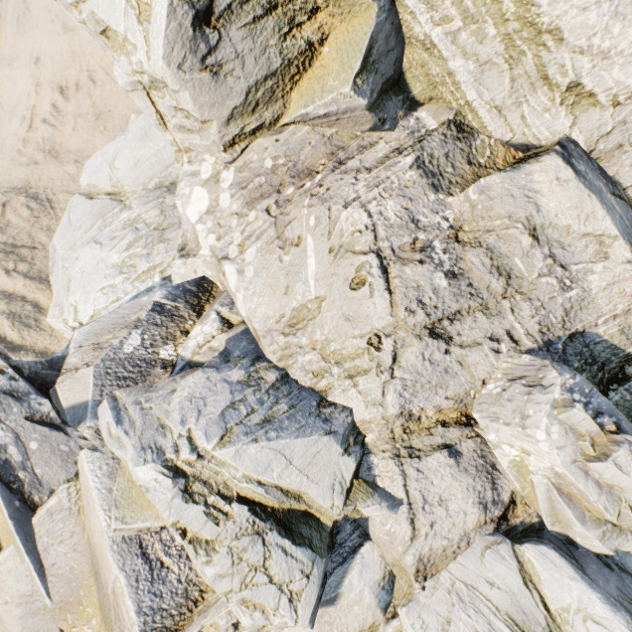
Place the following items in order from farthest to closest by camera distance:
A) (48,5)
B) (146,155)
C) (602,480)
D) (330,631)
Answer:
1. (48,5)
2. (146,155)
3. (330,631)
4. (602,480)

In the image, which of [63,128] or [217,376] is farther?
[63,128]

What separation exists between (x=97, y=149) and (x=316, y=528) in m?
29.0

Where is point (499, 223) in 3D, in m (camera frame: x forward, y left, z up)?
(7.76, -4.47, 2.26)

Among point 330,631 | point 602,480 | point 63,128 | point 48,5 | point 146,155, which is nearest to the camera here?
point 602,480

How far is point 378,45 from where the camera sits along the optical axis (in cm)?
738

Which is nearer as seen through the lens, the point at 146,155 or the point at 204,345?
the point at 204,345

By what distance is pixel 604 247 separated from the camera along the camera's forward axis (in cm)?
743

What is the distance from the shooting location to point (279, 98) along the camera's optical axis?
8.58m

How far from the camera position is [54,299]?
14448 mm

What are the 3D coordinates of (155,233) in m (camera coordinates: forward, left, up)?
(12.86, 6.50, 3.35)

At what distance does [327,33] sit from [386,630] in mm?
14245

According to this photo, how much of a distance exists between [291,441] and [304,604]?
3389mm

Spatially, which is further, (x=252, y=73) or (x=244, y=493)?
(x=252, y=73)

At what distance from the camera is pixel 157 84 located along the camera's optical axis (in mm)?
7890

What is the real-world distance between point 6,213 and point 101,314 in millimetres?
16190

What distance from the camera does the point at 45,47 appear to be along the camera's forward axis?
97.7 feet

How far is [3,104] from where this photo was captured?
3029 cm

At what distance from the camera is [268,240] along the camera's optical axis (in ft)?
28.3

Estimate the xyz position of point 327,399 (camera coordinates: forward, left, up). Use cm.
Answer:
(777, -28, -205)

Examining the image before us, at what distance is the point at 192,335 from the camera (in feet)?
28.9

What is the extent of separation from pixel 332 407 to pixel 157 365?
4.98m

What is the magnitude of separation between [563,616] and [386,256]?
8.42 meters
